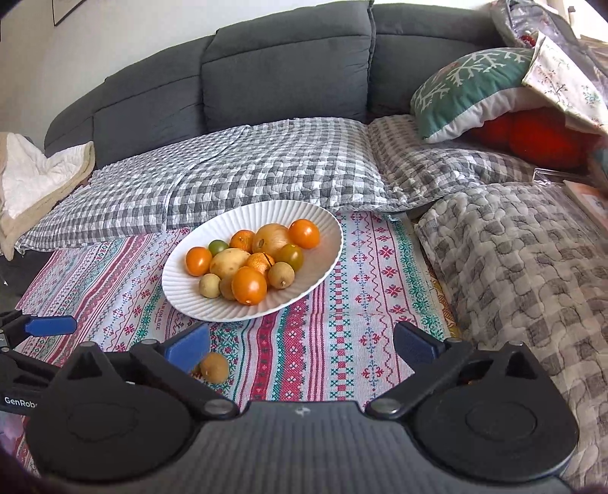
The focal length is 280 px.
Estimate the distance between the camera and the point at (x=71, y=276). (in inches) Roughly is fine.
Approx. 16 in
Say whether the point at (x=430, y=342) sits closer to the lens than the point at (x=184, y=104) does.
Yes
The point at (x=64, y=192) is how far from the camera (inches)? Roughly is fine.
Approx. 33 in
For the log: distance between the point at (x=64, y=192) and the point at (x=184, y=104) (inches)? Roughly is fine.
Approx. 24 in
